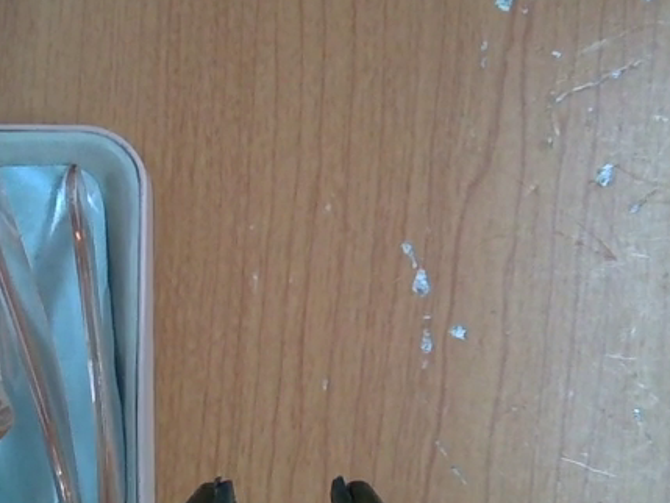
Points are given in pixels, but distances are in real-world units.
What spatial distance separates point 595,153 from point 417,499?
0.11 m

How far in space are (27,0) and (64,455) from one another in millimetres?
119

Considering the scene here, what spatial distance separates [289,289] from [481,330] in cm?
5.3

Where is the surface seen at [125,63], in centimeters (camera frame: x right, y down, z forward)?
(-5.6, -5.0, 16.1)

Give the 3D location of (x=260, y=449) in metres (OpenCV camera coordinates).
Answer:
(-0.020, 0.053, 0.159)

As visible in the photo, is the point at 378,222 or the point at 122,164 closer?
the point at 122,164

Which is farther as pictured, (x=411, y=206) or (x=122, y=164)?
(x=411, y=206)

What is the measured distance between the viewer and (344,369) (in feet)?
0.54

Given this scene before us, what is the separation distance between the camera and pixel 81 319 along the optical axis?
150 millimetres

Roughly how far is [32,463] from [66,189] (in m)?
0.07

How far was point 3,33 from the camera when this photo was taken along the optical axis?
0.16 meters

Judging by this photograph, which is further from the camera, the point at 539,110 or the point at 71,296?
the point at 539,110

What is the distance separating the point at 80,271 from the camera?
152 millimetres

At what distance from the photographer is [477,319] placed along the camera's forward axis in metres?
0.17

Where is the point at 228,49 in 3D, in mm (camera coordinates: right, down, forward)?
(-29, -54, 165)

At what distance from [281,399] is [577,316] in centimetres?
8.4

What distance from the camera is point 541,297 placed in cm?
17.2

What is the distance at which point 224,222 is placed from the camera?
0.531ft

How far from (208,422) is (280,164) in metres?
0.07

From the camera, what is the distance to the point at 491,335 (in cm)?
17.0

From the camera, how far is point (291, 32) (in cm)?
16.8
